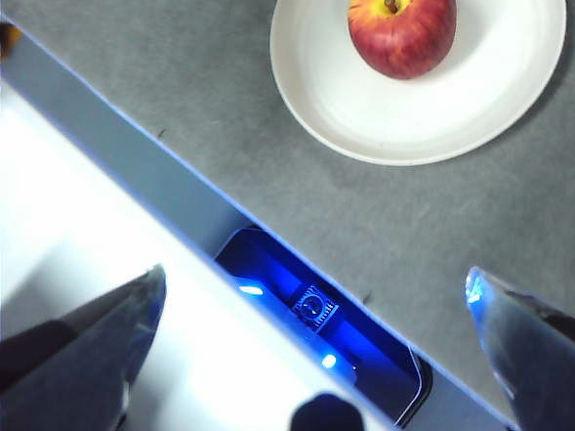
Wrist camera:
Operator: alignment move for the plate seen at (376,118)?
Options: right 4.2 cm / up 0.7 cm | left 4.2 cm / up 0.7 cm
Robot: right 4.2 cm / up 0.7 cm
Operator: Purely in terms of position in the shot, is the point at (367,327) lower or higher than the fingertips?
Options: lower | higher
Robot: lower
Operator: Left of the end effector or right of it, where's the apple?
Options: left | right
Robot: right
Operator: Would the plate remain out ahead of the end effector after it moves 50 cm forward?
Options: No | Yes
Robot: No
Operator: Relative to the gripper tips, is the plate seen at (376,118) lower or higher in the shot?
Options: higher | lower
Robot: higher
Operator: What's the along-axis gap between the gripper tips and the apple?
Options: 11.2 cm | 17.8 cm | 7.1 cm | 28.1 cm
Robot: 17.8 cm
